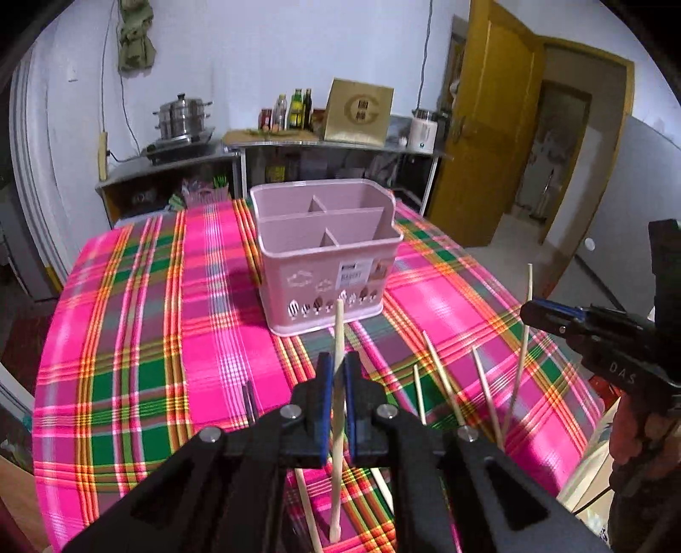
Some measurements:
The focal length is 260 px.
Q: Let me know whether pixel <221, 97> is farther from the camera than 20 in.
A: Yes
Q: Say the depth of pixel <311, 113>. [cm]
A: 125.7 cm
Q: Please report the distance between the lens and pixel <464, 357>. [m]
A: 0.290 m
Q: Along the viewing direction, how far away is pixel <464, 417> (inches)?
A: 9.1 in
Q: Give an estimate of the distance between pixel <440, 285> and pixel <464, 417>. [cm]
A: 21.3 cm
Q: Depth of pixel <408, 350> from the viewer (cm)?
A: 29.1 cm
